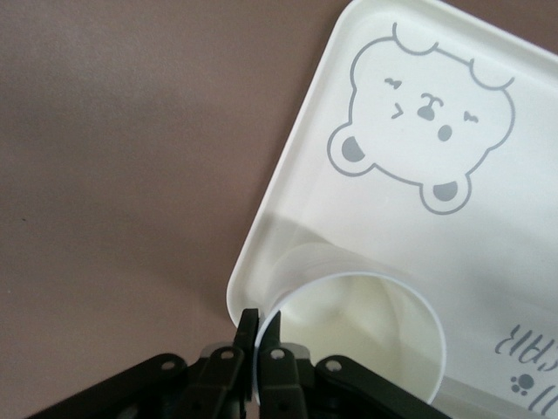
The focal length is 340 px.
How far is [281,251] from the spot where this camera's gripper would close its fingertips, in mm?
61

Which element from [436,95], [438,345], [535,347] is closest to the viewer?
[438,345]

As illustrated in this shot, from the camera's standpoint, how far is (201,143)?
0.205m

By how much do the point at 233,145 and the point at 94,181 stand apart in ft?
0.292

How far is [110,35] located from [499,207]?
0.256 m

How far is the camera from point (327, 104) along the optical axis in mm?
199

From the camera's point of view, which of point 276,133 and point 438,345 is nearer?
point 438,345

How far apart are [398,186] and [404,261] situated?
0.048 meters

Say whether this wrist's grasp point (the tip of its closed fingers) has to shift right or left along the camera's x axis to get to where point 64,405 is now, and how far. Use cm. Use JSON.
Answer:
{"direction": "left", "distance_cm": 5.1}

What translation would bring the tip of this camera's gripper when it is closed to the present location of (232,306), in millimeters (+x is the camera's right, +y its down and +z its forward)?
(-20, -5, 42)

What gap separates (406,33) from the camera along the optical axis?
7.58 inches

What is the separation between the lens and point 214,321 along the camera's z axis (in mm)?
221

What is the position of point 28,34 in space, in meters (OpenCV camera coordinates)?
(-0.148, -0.104, 0.196)

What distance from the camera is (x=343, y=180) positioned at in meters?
0.206

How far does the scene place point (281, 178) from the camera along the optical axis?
0.665ft

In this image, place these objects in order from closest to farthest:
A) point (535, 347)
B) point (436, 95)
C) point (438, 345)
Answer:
point (438, 345) < point (436, 95) < point (535, 347)

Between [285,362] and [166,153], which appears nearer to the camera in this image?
[285,362]

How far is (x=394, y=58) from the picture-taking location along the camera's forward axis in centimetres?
19.5

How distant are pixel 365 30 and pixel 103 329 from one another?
247 millimetres

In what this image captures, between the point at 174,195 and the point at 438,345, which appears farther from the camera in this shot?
the point at 174,195

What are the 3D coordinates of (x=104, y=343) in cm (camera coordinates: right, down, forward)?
(-11.8, 8.7, 22.3)

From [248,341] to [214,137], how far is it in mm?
123

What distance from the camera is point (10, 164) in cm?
20.6

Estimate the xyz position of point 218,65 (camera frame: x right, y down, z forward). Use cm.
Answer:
(-3.7, -8.7, 19.9)

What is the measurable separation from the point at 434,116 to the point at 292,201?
0.098 m

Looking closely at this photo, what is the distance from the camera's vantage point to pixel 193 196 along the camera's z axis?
21.0 centimetres

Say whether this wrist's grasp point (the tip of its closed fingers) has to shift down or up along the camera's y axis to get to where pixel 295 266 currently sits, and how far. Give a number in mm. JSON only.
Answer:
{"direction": "up", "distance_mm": 33}
